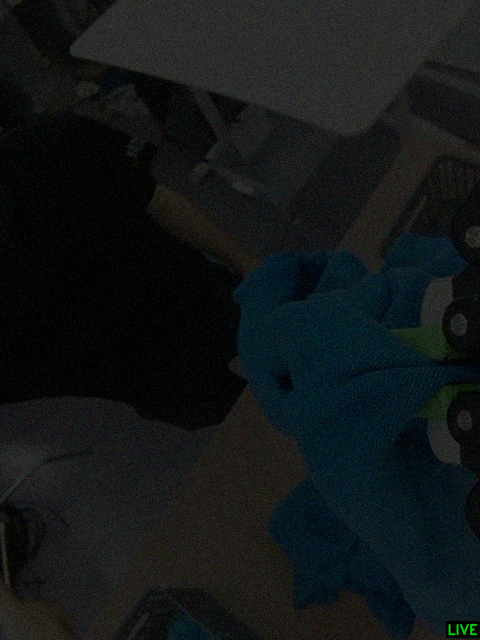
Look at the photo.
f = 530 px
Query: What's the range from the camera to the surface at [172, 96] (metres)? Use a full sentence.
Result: From the look of it, the surface at [172, 96] is 2.17 m from the camera.
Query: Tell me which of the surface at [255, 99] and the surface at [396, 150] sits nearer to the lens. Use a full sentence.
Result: Of the surface at [255, 99] and the surface at [396, 150], the shallower in depth is the surface at [255, 99].
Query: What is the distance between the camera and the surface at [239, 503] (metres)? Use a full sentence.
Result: The surface at [239, 503] appears at a camera distance of 0.82 m.
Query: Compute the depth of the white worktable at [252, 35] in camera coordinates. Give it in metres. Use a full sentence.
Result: The camera is separated from the white worktable at [252, 35] by 1.25 m.
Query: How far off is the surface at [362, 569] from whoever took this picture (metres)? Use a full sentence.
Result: The z-distance from the camera to the surface at [362, 569] is 0.64 m.
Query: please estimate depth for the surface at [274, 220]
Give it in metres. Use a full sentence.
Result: From the look of it, the surface at [274, 220] is 2.09 m from the camera.
